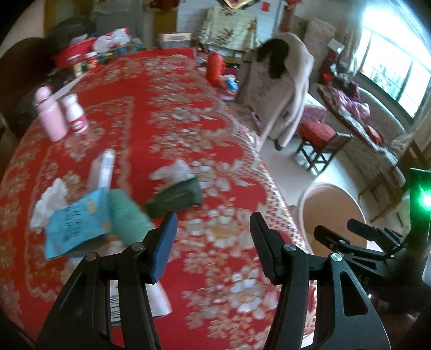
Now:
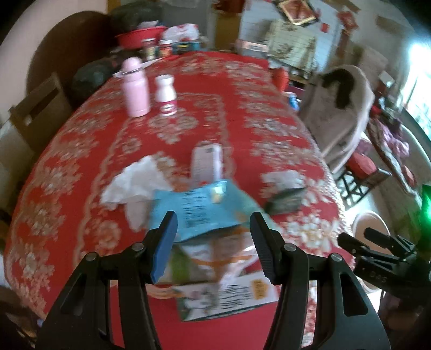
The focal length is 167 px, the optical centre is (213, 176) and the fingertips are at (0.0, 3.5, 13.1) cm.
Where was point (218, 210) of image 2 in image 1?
[91, 221]
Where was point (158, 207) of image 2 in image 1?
[51, 226]
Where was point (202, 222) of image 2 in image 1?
[75, 235]
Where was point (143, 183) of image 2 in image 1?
[52, 205]
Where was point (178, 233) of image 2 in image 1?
[60, 248]
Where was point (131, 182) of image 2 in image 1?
[47, 206]
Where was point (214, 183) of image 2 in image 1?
[89, 194]
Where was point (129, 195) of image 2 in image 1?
[44, 218]
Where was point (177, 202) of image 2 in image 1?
[62, 219]
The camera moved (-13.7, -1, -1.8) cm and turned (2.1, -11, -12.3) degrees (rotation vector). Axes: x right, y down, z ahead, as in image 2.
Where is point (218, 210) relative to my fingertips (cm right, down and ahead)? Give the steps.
Same point in image 1: (91, 221)
Lens distortion: too large to triangulate
Depth ≈ 20.6 cm
Right of the camera ≈ 0.7 cm
Down from the camera ≈ 4.4 cm
From the fingertips = (right, down, depth) - fingertips = (0.7, 4.4, 20.6) - (0.0, 3.5, 13.1) = (0.7, 0.9, 7.5) cm
Is that point where the fingertips would close? no
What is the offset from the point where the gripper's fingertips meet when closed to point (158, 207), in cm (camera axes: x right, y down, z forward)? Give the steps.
Same point in image 1: (51, 226)
Lens distortion: too large to triangulate
Depth ≈ 19.0 cm
Right of the camera ≈ -6.6 cm
Down from the camera ≈ 3.8 cm
From the fingertips = (right, down, depth) - fingertips = (-6.6, 3.8, 19.0) - (0.0, 3.5, 13.1) = (-6.6, 0.3, 5.9) cm
Is that point where the fingertips would close? no
